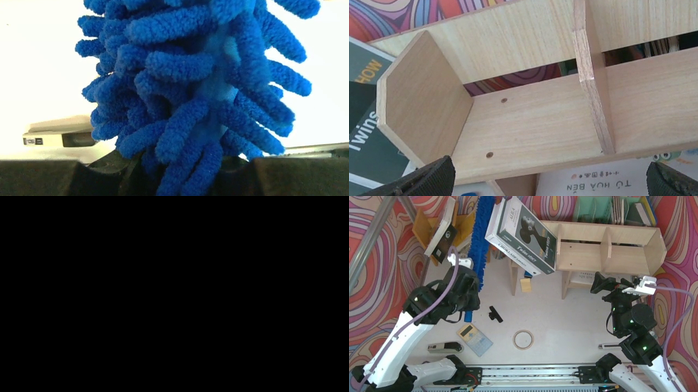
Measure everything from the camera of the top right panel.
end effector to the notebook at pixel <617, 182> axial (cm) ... 12.1
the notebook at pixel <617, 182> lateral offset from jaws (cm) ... 8.2 right
